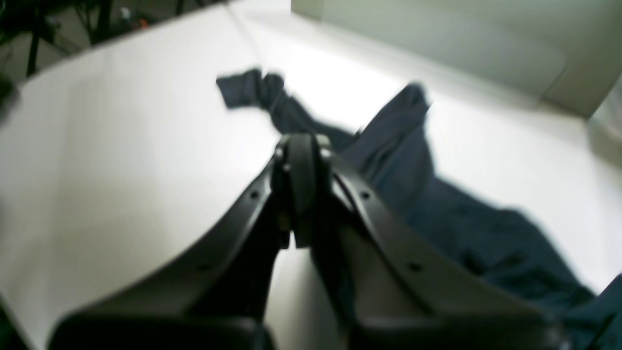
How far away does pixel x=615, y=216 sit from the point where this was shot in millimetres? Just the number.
396
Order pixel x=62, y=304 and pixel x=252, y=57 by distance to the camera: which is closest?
pixel x=62, y=304
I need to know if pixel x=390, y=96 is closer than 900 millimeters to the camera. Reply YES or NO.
YES
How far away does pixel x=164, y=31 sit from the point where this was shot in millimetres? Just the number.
613
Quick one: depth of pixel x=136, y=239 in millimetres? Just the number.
288
